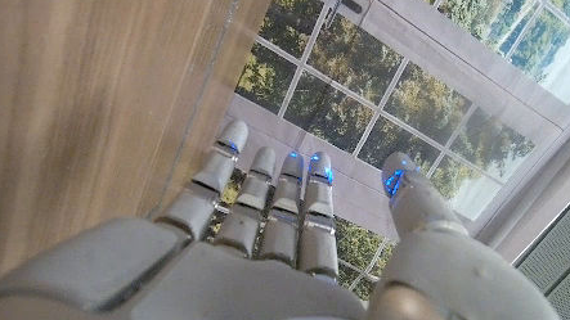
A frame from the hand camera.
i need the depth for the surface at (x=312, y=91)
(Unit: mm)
approx. 650mm

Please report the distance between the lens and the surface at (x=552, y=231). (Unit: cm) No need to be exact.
approx. 119cm

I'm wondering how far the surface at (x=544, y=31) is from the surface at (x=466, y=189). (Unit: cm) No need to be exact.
approx. 35cm

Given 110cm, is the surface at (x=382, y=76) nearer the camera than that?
yes

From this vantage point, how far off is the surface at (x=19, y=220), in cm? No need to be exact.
approx. 17cm

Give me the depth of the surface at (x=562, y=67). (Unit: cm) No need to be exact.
approx. 59cm

